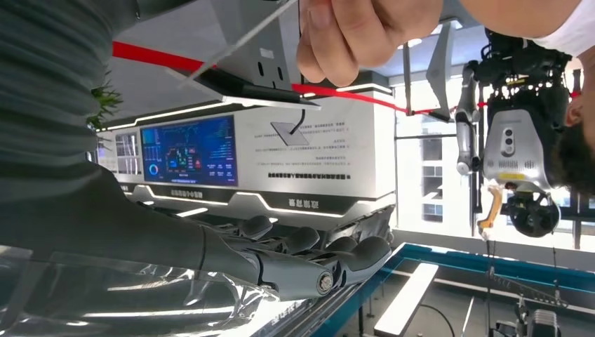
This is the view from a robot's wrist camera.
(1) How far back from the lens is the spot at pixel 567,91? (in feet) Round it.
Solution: ~4 feet
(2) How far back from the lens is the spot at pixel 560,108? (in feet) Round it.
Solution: ~4 feet
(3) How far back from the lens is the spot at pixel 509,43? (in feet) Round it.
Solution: ~5 feet
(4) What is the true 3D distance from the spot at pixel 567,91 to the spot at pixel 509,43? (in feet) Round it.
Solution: ~1 foot
